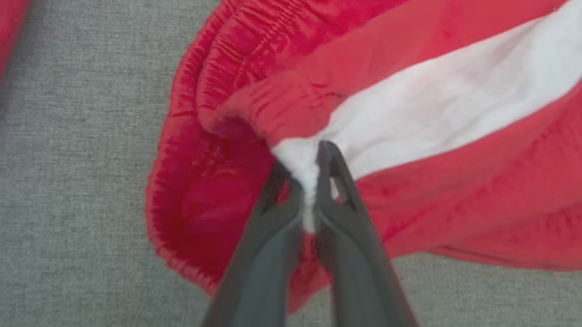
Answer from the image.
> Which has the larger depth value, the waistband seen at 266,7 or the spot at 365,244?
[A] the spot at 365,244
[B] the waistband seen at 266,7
B
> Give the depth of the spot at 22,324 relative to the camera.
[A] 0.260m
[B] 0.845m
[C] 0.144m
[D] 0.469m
C
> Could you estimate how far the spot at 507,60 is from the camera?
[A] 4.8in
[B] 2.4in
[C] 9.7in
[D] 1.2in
A
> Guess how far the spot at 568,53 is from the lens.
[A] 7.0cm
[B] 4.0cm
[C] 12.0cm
C
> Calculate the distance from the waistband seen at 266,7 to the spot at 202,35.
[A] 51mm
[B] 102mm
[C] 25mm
C
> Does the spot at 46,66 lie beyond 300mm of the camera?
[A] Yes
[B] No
B
